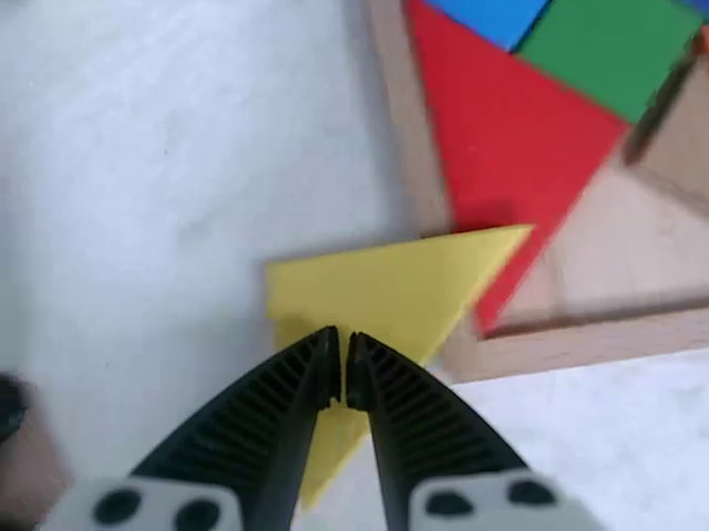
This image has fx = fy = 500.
How far off is the point at (604, 214) from whoever took this picture? Measure in inches.
5.4 in
What is the depth value of the white table at (165, 167)? Measure in inches.
5.9 in
What depth does the camera see the square wooden tray at (411, 133) at? Measure in inches.
5.5 in
Depth of the point at (13, 441) from the viewer? Measure in inches.
5.9 in
